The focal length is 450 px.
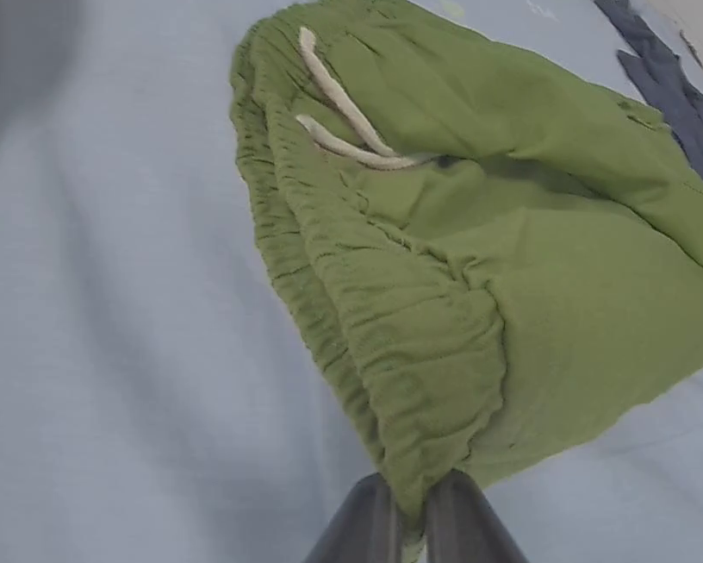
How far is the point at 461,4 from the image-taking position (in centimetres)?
36.4

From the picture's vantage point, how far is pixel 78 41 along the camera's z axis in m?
0.184

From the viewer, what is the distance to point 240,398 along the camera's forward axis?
0.492 feet

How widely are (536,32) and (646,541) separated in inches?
18.59

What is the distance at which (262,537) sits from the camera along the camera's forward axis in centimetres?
13.2

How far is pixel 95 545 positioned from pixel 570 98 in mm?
257

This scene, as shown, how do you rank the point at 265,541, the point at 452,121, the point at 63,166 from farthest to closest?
the point at 452,121, the point at 63,166, the point at 265,541

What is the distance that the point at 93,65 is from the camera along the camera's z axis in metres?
0.182

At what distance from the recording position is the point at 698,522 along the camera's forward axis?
197 mm

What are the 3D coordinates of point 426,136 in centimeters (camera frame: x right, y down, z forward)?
(3.2, -6.3, 18.5)

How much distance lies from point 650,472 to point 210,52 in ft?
1.073

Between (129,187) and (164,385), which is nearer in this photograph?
(164,385)

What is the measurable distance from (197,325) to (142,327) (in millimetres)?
19

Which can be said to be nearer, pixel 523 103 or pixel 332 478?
pixel 332 478

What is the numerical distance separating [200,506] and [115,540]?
0.091ft

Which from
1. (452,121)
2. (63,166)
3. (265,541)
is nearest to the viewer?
(265,541)

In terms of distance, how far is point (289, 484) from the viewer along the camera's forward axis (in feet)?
0.468

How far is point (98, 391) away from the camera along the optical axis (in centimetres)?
13.3

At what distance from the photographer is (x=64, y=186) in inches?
6.11

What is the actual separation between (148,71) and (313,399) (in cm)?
16.8

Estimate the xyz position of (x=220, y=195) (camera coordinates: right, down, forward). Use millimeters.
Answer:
(-55, -35, 181)

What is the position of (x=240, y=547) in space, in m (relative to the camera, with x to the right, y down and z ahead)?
(-0.036, 0.083, 0.128)
